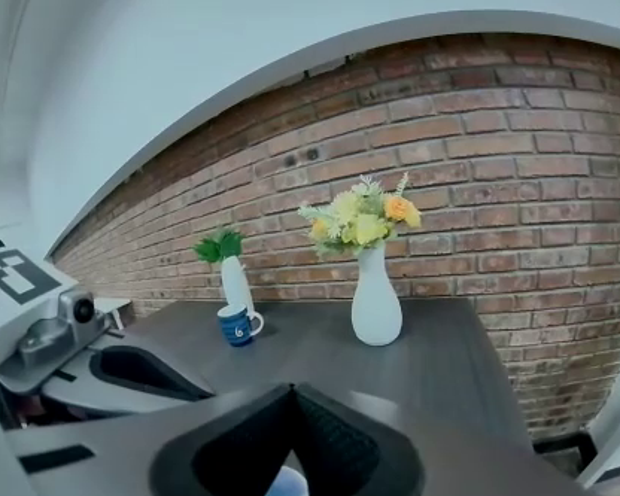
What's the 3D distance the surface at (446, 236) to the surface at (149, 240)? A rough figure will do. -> 127cm
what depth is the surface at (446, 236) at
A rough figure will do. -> About 55cm.
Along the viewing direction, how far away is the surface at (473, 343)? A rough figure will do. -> Somewhere near 36cm.
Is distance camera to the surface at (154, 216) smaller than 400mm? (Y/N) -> N
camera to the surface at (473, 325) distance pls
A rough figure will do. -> 42cm from the camera.
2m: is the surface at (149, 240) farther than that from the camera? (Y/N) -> N
